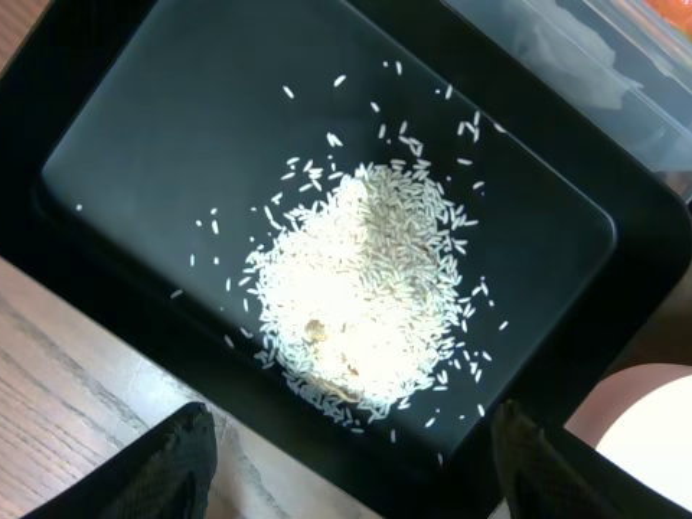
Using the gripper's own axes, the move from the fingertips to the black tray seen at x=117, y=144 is 0.110 m to the left, 0.024 m up and 0.151 m forward.
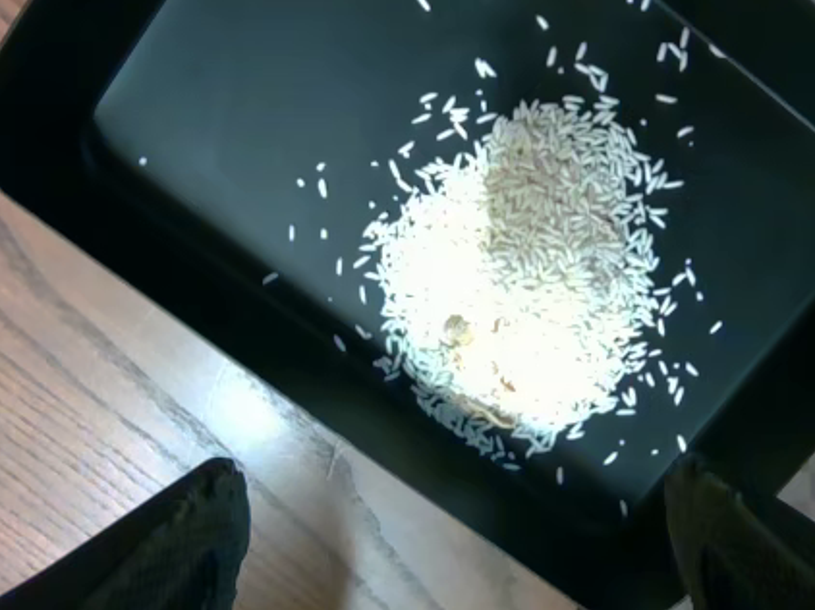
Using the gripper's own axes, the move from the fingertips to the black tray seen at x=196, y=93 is 0.090 m to the left, 0.030 m up and 0.154 m forward.
